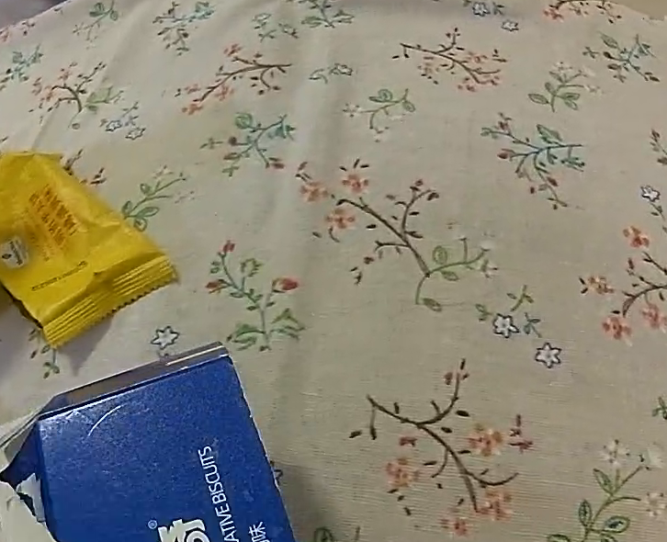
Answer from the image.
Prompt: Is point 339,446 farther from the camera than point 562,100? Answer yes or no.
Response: No

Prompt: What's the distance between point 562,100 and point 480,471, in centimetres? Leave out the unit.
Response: 18.7

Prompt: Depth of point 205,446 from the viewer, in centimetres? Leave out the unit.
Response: 11.2

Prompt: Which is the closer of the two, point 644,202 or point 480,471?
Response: point 480,471

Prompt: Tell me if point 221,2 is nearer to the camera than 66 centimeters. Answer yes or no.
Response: Yes

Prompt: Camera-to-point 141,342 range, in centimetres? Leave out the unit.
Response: 19.6

